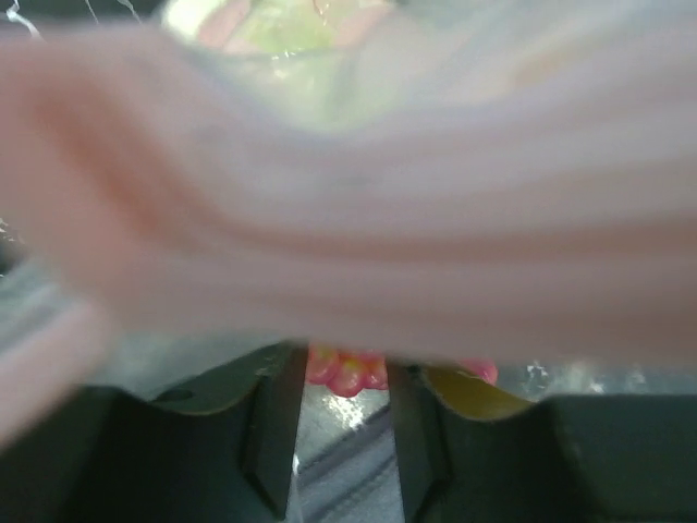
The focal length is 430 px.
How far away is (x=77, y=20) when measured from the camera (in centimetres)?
19.0

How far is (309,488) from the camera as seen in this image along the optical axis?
203 mm

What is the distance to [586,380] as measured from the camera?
0.269m

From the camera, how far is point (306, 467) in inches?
8.18

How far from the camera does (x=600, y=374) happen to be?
0.273 m

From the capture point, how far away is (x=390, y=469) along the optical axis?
20.7 cm

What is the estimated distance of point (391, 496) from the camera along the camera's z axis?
205mm

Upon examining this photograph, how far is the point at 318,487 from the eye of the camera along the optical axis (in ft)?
0.666

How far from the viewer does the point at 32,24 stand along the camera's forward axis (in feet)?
0.605
